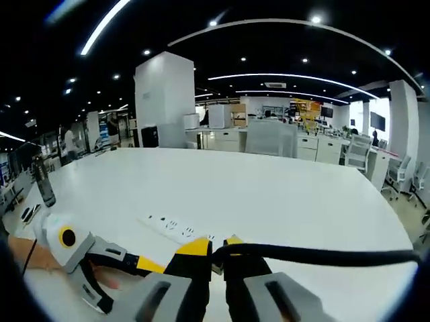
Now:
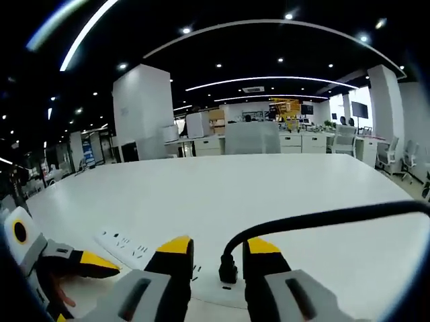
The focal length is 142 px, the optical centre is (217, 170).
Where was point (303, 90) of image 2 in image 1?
[324, 92]
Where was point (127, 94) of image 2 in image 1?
[149, 80]
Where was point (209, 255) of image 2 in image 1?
[241, 236]
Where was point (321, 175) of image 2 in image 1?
[327, 185]
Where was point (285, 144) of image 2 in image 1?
[302, 146]
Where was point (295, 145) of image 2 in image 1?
[311, 148]
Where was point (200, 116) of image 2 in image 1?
[222, 109]
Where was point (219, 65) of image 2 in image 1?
[243, 58]
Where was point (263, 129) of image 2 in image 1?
[282, 130]
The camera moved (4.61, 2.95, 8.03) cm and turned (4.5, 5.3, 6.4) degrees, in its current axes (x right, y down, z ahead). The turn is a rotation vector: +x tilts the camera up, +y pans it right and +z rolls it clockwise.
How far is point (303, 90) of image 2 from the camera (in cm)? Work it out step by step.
Match in image 1: (324, 92)
Lens distortion: too large to triangulate
Depth by eye ~ 450.3 cm
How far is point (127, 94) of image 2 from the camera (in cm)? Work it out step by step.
Match in image 1: (149, 80)
Lens distortion: too large to triangulate
Depth by eye ~ 217.3 cm
